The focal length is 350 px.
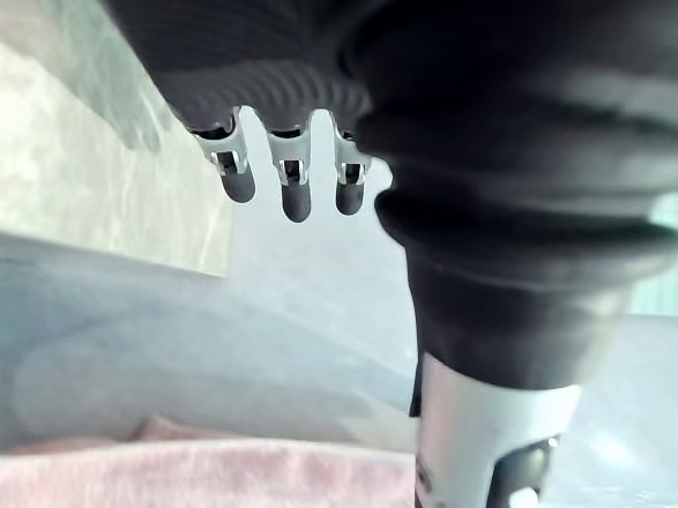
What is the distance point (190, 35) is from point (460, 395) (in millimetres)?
86

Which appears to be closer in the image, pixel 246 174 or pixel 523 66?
pixel 523 66

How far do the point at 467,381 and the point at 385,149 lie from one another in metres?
0.046

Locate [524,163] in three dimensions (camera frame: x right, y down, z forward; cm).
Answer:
(2.8, -1.3, 5.2)

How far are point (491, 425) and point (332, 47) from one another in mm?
77

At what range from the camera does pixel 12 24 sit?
0.225 feet

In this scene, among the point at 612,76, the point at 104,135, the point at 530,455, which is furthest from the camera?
the point at 104,135

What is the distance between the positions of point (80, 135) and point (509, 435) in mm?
135

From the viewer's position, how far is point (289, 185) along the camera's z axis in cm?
14.6

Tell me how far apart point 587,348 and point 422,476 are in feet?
0.184

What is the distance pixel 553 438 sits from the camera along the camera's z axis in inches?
2.90

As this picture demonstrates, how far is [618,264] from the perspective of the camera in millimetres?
55

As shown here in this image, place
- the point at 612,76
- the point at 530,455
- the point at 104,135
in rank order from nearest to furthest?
1. the point at 612,76
2. the point at 530,455
3. the point at 104,135

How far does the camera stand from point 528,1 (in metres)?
0.043

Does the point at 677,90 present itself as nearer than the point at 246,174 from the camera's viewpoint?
Yes

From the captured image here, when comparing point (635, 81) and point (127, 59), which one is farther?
point (127, 59)

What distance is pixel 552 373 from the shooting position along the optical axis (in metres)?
0.062

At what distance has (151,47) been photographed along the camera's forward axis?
0.068 m

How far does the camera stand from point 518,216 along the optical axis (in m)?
0.056

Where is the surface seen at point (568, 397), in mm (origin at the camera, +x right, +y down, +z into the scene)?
(46, 29, 70)

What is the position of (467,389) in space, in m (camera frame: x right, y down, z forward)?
(0.025, 0.026, 0.067)

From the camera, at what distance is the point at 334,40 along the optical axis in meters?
0.061

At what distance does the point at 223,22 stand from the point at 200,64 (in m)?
0.012
